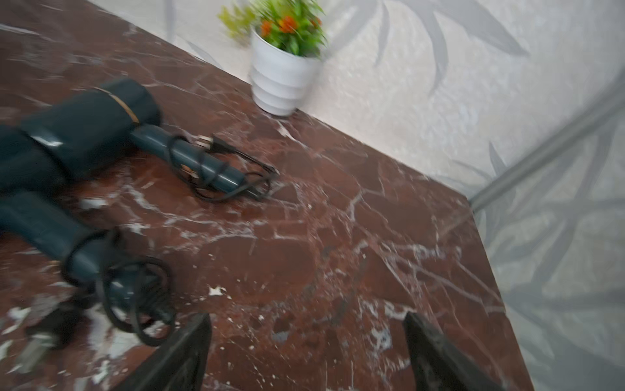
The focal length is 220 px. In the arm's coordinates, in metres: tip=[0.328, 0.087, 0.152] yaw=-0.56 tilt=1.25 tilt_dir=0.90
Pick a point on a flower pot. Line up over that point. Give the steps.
Flower pot: pixel (285, 72)
Where the gripper would land: (257, 374)
Offset right in the image ≈ -0.028 m, ignoring height (the point only appears right of the landing spot because of the viewpoint)
Offset up in the image ≈ 0.370 m
Image right, in the arm's axes = (cos(yaw), sin(yaw)) = (cos(-0.56), sin(-0.56)) = (0.847, -0.531)
Image up, in the arm's axes = (-sin(yaw), cos(yaw)) = (0.531, 0.847)
Move = offset right × image right + offset up × image up = -0.028 × (0.847, -0.531) + 0.370 × (0.531, 0.847) = (0.173, 0.328) m
New position = tip + move = (0.328, 0.087) + (0.173, 0.328) = (0.501, 0.415) m
Distance to move = √(0.173² + 0.328²) = 0.371 m
Lined up before the move (within 0.02 m)? 0.371 ≥ 0.02, so no
